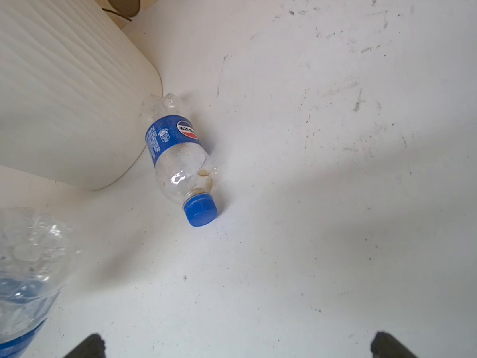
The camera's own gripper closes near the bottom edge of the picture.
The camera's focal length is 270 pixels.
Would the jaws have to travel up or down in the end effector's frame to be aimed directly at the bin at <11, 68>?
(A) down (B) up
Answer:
(B) up
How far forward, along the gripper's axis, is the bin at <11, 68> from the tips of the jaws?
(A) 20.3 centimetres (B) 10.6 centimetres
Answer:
(A) 20.3 centimetres
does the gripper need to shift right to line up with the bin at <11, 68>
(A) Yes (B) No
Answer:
(B) No
